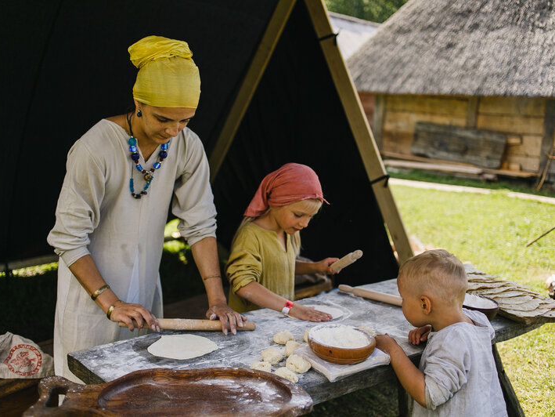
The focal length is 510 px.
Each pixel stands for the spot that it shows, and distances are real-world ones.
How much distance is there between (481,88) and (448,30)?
158 centimetres

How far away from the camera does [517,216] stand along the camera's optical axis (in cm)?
671

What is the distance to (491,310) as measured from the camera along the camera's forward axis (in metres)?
2.01

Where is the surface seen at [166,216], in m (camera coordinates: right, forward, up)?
(-0.46, 2.13, -0.03)

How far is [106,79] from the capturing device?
3.26 metres

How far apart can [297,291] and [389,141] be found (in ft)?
29.9

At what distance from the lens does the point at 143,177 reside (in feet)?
6.43

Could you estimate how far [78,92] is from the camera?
3212mm

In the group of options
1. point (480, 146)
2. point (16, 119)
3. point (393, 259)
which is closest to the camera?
point (16, 119)

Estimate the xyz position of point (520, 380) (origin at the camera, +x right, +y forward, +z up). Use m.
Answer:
(1.49, 3.14, -1.06)

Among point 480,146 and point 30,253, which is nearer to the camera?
point 30,253

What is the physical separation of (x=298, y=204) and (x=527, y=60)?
5709 mm

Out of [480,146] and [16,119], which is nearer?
[16,119]

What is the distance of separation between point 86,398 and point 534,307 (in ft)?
5.93

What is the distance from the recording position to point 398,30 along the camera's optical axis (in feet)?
38.0

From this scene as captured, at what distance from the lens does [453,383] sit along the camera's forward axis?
1560 mm

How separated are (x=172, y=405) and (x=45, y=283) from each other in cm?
378

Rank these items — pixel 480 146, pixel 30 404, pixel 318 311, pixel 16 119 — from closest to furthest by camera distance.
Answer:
pixel 318 311
pixel 30 404
pixel 16 119
pixel 480 146

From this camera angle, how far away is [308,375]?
5.27ft

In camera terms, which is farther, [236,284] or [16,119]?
[16,119]

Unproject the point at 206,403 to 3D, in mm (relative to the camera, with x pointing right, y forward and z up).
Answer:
(-188, 1364, -514)

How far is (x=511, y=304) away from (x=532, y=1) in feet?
16.1

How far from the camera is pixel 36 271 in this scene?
16.5ft
